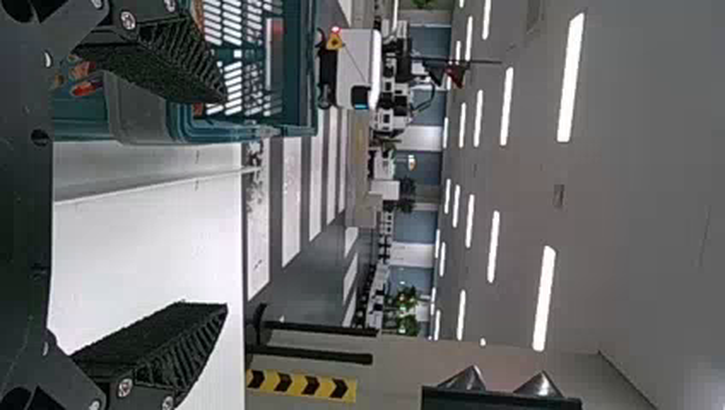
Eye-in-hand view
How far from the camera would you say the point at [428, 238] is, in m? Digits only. 11.78
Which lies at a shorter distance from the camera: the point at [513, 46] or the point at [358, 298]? point at [513, 46]
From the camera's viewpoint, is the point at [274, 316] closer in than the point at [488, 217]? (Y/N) Y.
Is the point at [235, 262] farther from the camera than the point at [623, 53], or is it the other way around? point at [623, 53]
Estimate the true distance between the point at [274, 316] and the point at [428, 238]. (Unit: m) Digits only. 9.07
